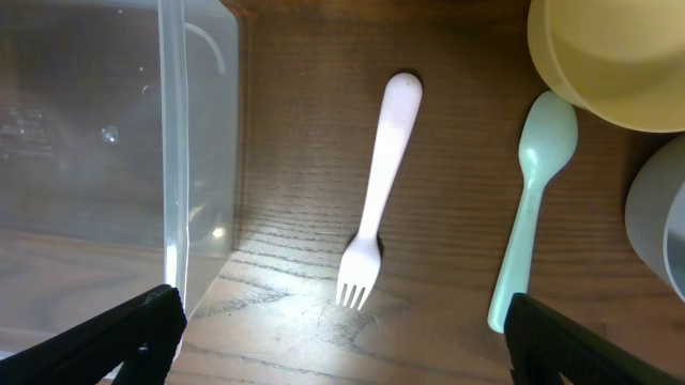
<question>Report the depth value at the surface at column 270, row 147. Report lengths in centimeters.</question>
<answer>The distance between the lens and the surface at column 270, row 147 is 22.2 cm.</answer>
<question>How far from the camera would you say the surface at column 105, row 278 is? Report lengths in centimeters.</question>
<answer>The surface at column 105, row 278 is at a depth of 25.1 cm.</answer>
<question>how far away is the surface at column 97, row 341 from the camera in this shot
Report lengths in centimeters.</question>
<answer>From where the picture was taken, the surface at column 97, row 341 is about 6.4 cm away.</answer>
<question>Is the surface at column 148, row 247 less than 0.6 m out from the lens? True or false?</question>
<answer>true</answer>
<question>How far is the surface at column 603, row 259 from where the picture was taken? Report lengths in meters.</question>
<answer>The surface at column 603, row 259 sits 0.223 m from the camera.</answer>
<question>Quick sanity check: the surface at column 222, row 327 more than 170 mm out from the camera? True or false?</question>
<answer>true</answer>
